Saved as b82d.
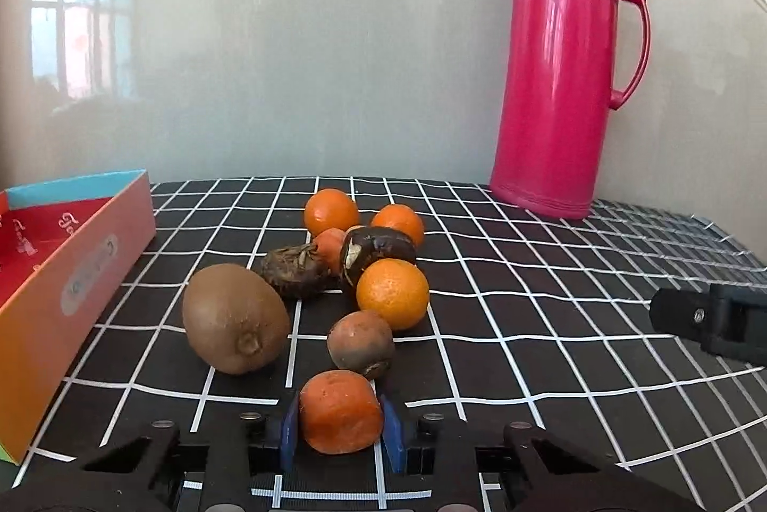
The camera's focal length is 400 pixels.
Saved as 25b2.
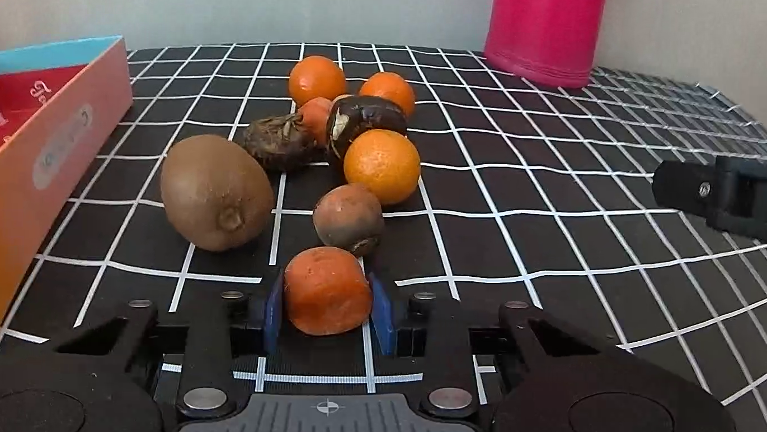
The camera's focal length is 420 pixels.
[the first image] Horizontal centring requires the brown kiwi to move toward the right.
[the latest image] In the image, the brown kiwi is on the left.
